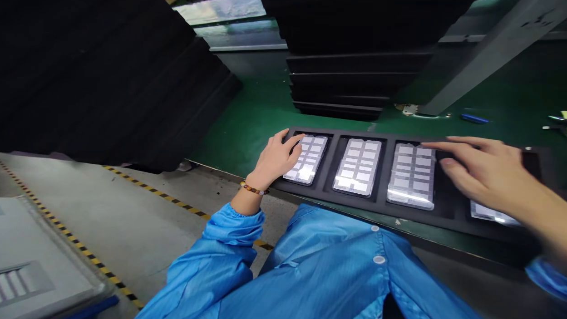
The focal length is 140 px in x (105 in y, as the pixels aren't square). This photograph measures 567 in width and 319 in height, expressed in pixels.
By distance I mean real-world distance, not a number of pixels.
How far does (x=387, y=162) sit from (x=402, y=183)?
2.39 inches

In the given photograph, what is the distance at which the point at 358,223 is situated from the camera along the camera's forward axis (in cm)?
34.9

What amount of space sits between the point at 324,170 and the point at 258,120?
0.310 meters

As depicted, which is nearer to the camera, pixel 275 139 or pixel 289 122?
pixel 275 139

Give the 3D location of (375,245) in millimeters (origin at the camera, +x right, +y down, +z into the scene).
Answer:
(185, 230, 265)

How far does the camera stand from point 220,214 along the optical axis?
1.010ft

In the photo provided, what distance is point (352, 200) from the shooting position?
26.2 centimetres

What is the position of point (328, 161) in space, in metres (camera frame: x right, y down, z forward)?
(0.101, 0.005, 0.309)

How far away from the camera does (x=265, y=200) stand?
44.76 inches

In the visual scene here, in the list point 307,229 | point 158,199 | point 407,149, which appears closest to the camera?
point 407,149

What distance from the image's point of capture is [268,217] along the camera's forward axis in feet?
3.564

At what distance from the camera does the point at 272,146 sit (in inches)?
13.50

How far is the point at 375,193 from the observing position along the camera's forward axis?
0.257m

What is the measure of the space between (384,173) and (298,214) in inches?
13.17

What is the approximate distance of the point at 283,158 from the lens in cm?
31.2

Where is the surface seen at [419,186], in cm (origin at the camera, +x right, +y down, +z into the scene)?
(26.0, 6.8, 24.1)

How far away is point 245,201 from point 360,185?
242mm

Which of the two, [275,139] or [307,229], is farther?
[307,229]

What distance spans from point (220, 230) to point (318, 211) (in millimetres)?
271

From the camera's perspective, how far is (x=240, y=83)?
53.9 cm

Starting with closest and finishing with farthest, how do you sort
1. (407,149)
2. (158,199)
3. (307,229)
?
(407,149) < (307,229) < (158,199)

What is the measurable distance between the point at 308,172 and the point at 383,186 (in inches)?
6.11

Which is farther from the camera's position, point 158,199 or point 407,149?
point 158,199
